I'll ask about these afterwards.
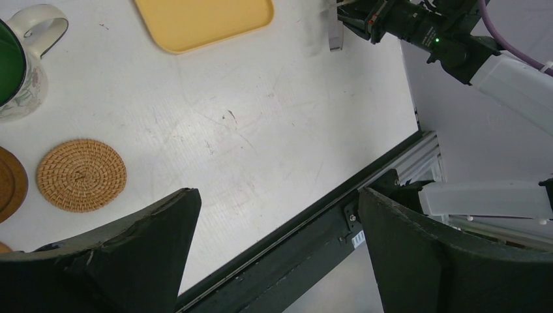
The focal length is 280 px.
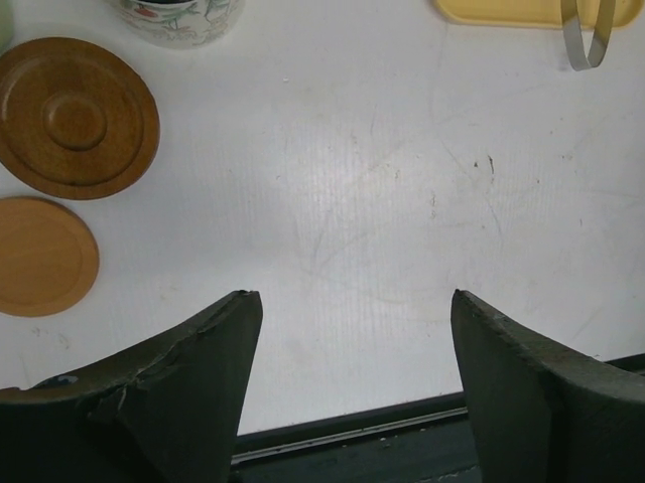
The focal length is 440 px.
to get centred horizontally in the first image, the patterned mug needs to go right.
